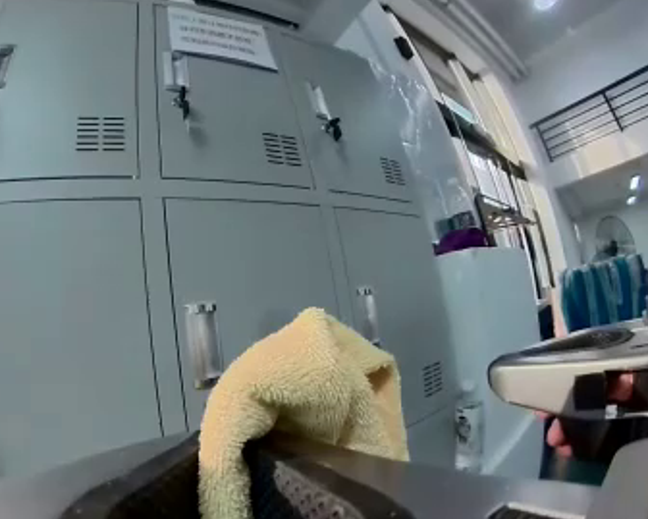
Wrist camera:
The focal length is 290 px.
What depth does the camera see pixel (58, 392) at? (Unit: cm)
20.3 cm.
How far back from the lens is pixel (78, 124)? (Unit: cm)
28.5 cm.
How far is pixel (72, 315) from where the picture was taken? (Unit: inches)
9.2 in.
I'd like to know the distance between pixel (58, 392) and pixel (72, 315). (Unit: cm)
9.0 cm.
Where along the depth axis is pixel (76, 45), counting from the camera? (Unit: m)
0.304 m.
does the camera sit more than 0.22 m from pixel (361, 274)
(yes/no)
Yes.
